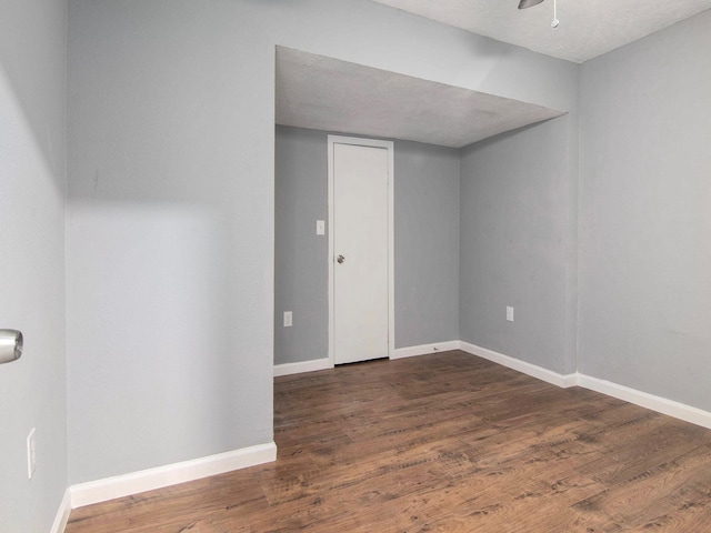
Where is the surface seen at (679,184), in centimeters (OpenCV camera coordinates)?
(186, -47, 226)

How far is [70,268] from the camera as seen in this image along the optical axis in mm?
1489

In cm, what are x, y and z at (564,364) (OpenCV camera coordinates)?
(151, 71, 284)

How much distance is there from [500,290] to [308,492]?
241 cm

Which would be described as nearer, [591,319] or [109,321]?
[109,321]

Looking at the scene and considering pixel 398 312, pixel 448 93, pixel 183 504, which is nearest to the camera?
pixel 183 504

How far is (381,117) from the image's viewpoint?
2.86 m

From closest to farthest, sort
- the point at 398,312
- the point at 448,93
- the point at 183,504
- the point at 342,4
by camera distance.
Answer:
the point at 183,504 → the point at 342,4 → the point at 448,93 → the point at 398,312

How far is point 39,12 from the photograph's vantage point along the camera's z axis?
1195 millimetres

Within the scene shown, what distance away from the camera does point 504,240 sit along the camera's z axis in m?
3.33

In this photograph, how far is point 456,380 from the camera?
2.97 m

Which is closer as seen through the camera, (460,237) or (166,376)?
(166,376)

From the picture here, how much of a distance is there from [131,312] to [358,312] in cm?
207

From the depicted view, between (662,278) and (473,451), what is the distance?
157 centimetres

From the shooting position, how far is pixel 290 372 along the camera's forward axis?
123 inches

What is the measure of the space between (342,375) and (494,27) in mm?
2553

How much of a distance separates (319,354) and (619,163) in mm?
2559

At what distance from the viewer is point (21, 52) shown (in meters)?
1.06

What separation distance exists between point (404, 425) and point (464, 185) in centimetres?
242

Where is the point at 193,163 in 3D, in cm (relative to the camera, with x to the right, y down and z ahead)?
(-69, -44, 168)

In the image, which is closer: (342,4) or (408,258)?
(342,4)

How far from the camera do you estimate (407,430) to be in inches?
85.0

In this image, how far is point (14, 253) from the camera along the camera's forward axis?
3.36 ft
